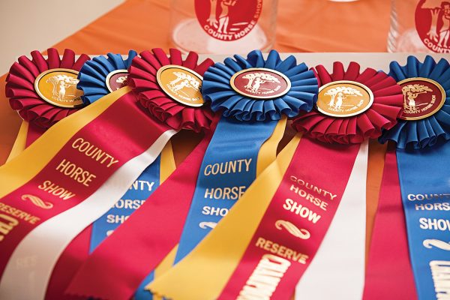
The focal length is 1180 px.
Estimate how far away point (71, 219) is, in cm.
93.9
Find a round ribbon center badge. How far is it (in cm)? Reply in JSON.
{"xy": [344, 99], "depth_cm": 106.8}
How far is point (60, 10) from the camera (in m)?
1.327
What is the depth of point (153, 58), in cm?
109.6
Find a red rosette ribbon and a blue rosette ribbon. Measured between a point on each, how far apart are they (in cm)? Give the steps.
Red rosette ribbon: at (361, 121), depth ~ 104.1 cm
Blue rosette ribbon: at (259, 106), depth ~ 104.9 cm
Difference in the image plane ~ 9.1 cm
Depth difference = 104.9 - 104.1 = 0.8 cm
Distance = sqrt(difference in the image plane**2 + depth difference**2) = sqrt(9.1**2 + 0.8**2) = 9.1 cm
